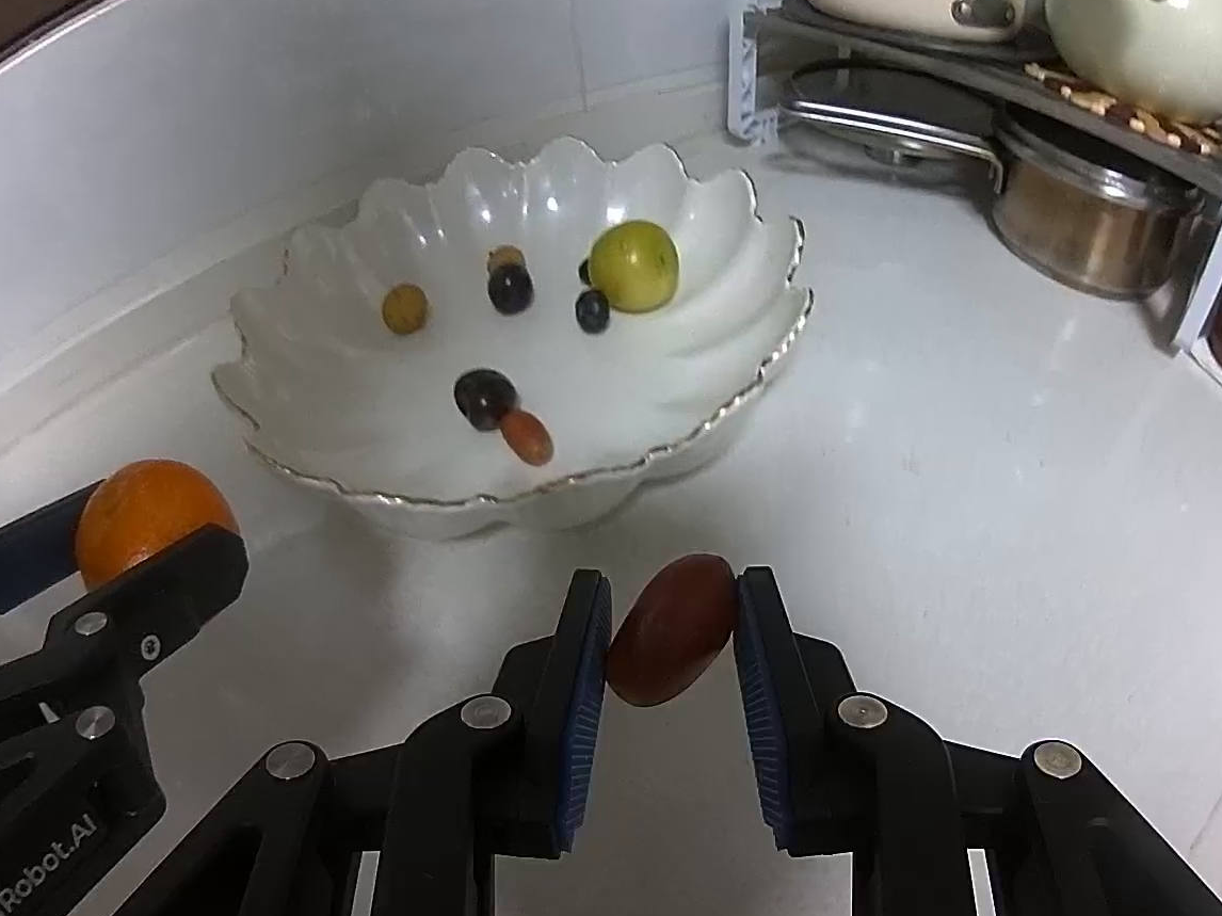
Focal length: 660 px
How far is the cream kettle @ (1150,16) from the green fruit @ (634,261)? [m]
0.34 m
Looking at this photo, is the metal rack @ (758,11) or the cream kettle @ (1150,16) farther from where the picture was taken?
The metal rack
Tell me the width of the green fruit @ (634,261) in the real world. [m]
0.05 m
